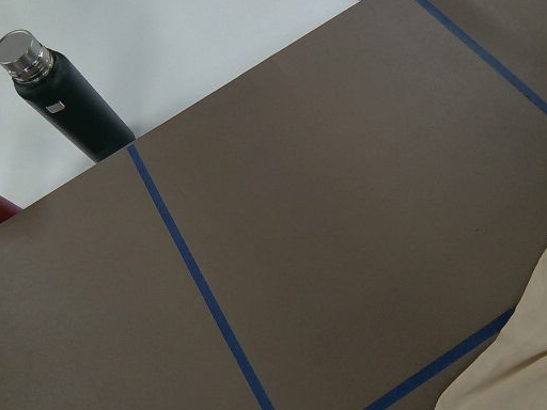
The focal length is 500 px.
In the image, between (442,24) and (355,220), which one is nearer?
(355,220)

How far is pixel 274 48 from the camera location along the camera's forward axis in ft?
2.495

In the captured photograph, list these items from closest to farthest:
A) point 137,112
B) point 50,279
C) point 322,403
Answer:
1. point 322,403
2. point 50,279
3. point 137,112

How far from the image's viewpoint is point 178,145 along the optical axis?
1.952 ft

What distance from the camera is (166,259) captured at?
538 mm

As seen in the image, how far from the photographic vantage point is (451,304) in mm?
457

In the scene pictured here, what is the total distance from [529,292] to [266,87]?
363mm

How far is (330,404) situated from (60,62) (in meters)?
0.476

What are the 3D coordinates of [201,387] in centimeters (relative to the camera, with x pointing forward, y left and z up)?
(47.7, 6.8, -17.3)

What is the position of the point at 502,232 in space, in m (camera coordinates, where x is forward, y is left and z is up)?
(0.473, -0.219, -0.026)

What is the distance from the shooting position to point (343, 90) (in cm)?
57.8

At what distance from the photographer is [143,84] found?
78.9cm

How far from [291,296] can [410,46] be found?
326 millimetres

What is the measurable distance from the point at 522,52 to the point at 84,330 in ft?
1.847

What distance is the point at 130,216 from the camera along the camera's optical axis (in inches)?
22.42

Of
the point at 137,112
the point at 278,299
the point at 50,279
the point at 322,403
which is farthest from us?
the point at 137,112

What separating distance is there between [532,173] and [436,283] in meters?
0.150

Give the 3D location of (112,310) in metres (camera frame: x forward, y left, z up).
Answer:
(0.528, 0.169, -0.111)

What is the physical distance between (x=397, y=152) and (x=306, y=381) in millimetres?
253

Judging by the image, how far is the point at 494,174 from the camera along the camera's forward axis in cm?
49.8

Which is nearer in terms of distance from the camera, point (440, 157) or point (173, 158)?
point (440, 157)

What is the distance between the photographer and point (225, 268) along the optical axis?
0.520 m

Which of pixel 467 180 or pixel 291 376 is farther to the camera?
pixel 467 180
